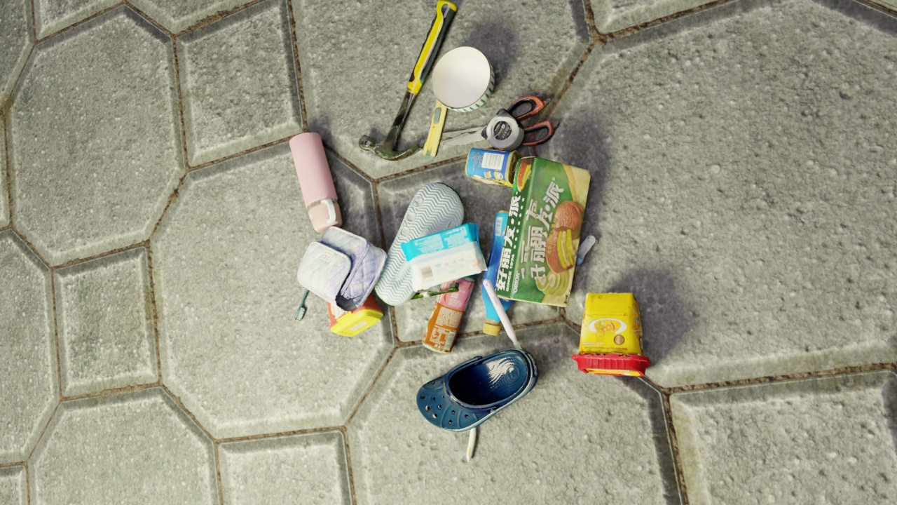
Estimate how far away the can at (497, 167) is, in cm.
113.6
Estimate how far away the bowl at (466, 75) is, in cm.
118.8
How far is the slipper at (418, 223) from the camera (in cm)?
119.5
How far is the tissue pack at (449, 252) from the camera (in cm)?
111.8
